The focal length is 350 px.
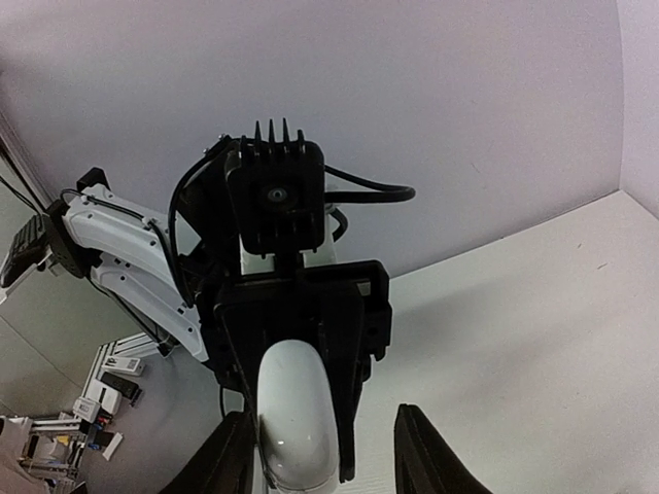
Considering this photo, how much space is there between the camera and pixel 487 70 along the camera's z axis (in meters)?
0.448

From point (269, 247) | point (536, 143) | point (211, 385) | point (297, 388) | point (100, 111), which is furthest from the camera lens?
point (211, 385)

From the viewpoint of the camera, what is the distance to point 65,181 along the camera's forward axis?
49.8cm

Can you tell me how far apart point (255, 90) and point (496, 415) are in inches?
21.33

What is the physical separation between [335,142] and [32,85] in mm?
509

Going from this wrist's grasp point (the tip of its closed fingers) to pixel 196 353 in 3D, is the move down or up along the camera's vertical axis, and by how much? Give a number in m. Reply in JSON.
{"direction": "down", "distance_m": 0.090}

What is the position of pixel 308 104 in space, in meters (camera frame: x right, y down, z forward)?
(-0.020, -0.202, 0.471)

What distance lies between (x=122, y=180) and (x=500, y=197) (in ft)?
2.148

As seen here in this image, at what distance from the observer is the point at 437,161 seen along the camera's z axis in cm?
53.4

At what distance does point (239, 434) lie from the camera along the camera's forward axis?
0.077 meters

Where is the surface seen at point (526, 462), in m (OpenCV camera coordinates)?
(0.243, 0.256, 0.318)

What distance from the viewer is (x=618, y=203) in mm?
538

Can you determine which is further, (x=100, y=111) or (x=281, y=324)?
(x=100, y=111)

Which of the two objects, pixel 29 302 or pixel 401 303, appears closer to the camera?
pixel 401 303

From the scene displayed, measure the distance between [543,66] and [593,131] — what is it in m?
0.184

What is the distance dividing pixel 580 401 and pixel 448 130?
434 millimetres

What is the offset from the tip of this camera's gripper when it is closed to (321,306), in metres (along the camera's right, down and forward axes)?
(0.000, -0.026, 0.061)

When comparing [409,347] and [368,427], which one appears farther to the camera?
[409,347]

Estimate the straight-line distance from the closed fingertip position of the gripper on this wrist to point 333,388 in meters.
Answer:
0.036

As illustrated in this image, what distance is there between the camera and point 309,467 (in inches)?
3.19

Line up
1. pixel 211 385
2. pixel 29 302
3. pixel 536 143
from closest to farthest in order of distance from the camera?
pixel 536 143
pixel 211 385
pixel 29 302

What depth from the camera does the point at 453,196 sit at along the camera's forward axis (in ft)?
1.877

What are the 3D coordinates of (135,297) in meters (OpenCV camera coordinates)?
(-0.243, 0.065, 0.414)

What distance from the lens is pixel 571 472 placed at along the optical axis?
28.1 cm

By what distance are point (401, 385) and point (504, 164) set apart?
0.400 m

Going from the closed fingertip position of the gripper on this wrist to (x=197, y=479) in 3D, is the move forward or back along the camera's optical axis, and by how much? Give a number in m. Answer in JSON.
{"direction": "back", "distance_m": 0.034}

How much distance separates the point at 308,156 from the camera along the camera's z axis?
0.118m
